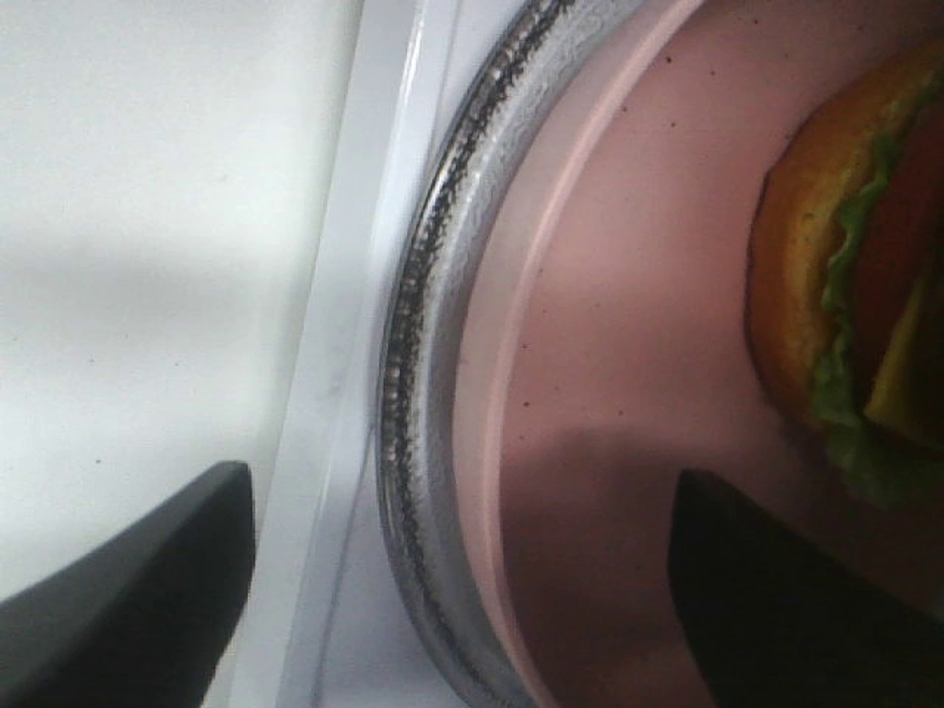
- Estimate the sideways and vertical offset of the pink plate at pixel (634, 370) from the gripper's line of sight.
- 3.8 centimeters right and 0.2 centimeters up, then it's aligned.
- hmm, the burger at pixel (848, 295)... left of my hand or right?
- The answer is right.
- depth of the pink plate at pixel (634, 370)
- Close to 17.0 centimeters.
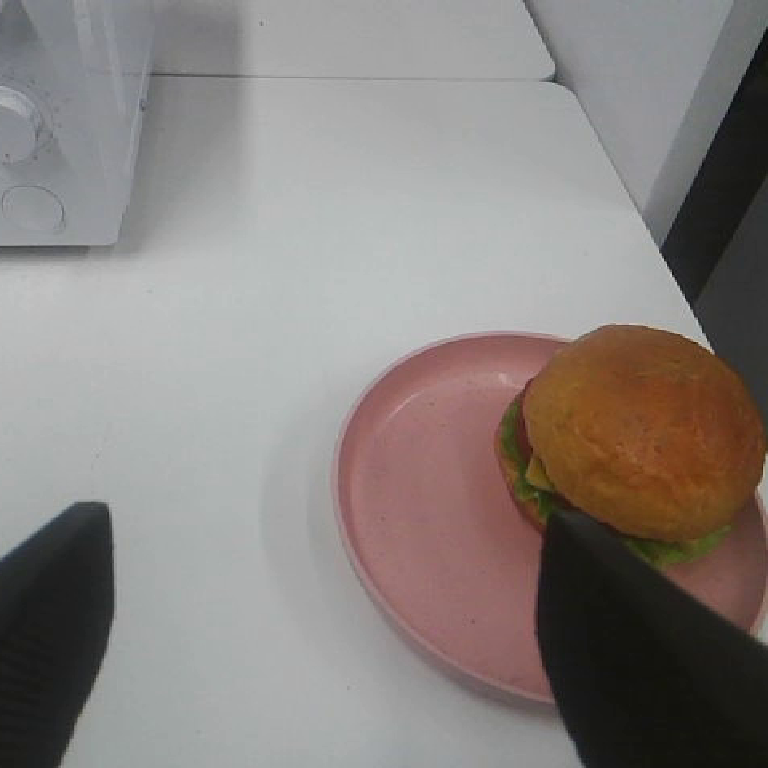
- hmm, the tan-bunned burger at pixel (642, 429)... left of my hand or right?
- The answer is right.
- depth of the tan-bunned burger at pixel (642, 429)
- Close to 33.0 centimeters.
